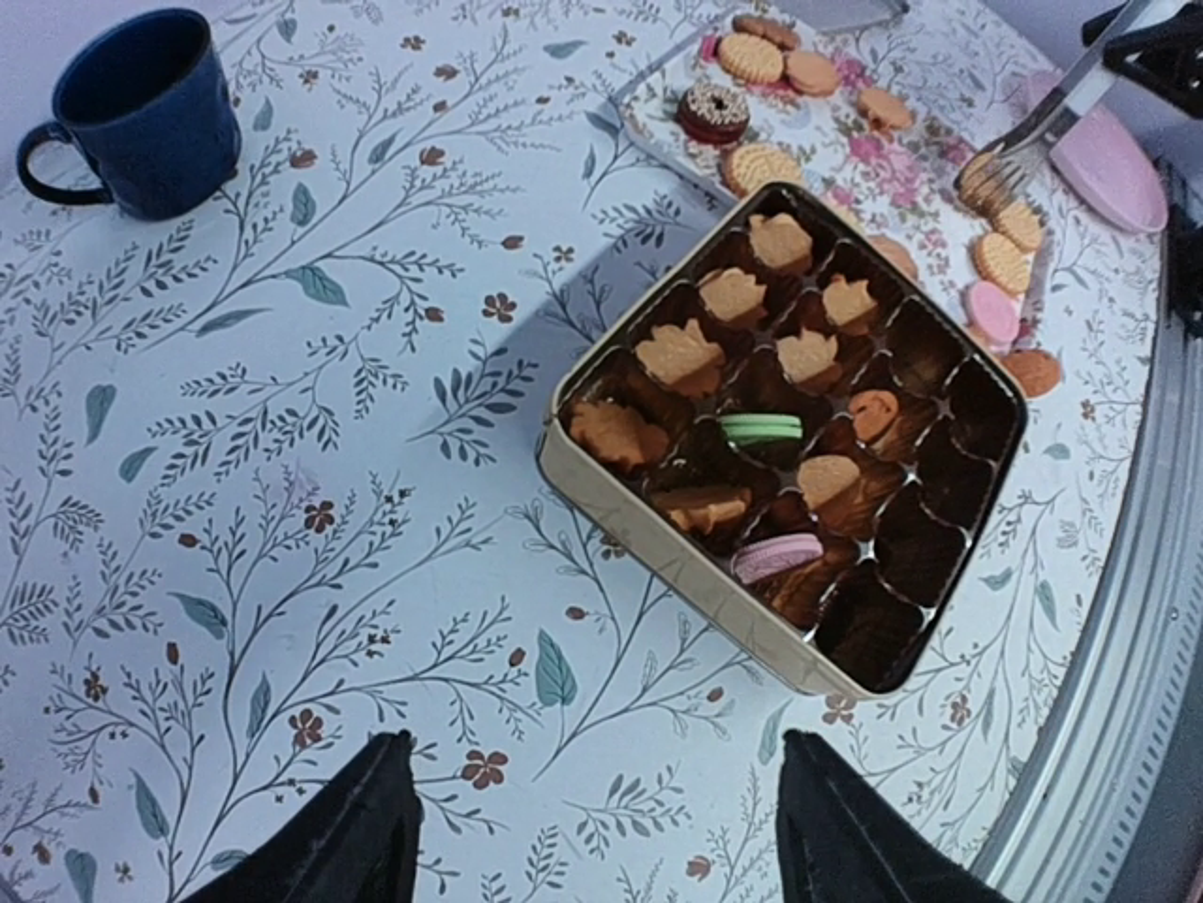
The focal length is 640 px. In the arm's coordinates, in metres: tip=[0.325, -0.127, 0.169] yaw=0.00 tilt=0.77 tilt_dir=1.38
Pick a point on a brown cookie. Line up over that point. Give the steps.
Brown cookie: pixel (611, 431)
Where the gripper would land: (527, 691)
Error right in the picture ≈ 0.030 m
Error up in the picture ≈ 0.103 m
Picture right, in the arm's axes = (cos(yaw), sin(yaw)) = (cos(0.00), sin(0.00)) = (1.000, 0.000)
Picture up, in the arm's axes = (-sin(yaw), cos(yaw)) = (0.000, 1.000)
Move = error right × picture right + error up × picture up = 0.030 × (1.000, 0.000) + 0.103 × (0.000, 1.000) = (0.030, 0.103) m
Target = tip + move = (0.325, -0.127) + (0.030, 0.103) = (0.355, -0.024) m
Length of the move = √(0.030² + 0.103²) = 0.107 m
Lined up to begin with (within 0.02 m)? 0.107 ≥ 0.02, so no
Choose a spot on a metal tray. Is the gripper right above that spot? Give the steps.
Metal tray: pixel (841, 625)
Where the gripper would land: (527, 691)
Error right in the picture ≈ 0.131 m
Error up in the picture ≈ 0.023 m
Picture right, in the arm's axes = (cos(yaw), sin(yaw)) = (cos(0.00), sin(0.00)) = (1.000, 0.000)
Picture up, in the arm's axes = (-sin(yaw), cos(yaw)) = (0.000, 1.000)
Move = error right × picture right + error up × picture up = 0.131 × (1.000, 0.000) + 0.023 × (0.000, 1.000) = (0.131, 0.023) m
Target = tip + move = (0.325, -0.127) + (0.131, 0.023) = (0.456, -0.104) m
Length of the move = √(0.131² + 0.023²) = 0.133 m
Lined up (within 0.02 m)? 0.133 ≥ 0.02, so no
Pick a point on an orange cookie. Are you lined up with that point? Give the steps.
Orange cookie: pixel (749, 57)
Where the gripper would land: (527, 691)
Error right in the picture ≈ 0.134 m
Error up in the picture ≈ 0.386 m
Picture right, in the arm's axes = (cos(yaw), sin(yaw)) = (cos(0.00), sin(0.00)) = (1.000, 0.000)
Picture up, in the arm's axes = (-sin(yaw), cos(yaw)) = (0.000, 1.000)
Move = error right × picture right + error up × picture up = 0.134 × (1.000, 0.000) + 0.386 × (0.000, 1.000) = (0.134, 0.386) m
Target = tip + move = (0.325, -0.127) + (0.134, 0.386) = (0.459, 0.259) m
Length of the move = √(0.134² + 0.386²) = 0.409 m
Lined up (within 0.02 m)? 0.409 ≥ 0.02, so no
